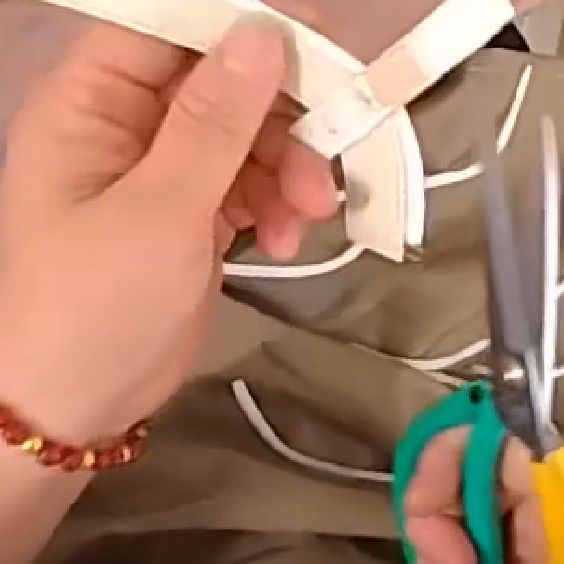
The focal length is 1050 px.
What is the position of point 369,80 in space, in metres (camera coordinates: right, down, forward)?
(0.022, -0.050, 0.257)

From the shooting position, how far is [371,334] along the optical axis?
448mm

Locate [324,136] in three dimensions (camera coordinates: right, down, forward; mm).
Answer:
(11, -38, 273)

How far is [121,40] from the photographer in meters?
0.267

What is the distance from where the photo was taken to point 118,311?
0.860ft

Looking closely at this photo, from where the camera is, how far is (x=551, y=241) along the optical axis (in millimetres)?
263

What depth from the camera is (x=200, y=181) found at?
25.8 cm

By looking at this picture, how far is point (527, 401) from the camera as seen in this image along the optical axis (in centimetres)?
28.5

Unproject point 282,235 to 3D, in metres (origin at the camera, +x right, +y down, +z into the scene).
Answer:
(0.000, -0.012, 0.276)

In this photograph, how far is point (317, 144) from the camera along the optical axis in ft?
0.899

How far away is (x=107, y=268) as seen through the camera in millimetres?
260

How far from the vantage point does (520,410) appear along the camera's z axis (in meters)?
0.289
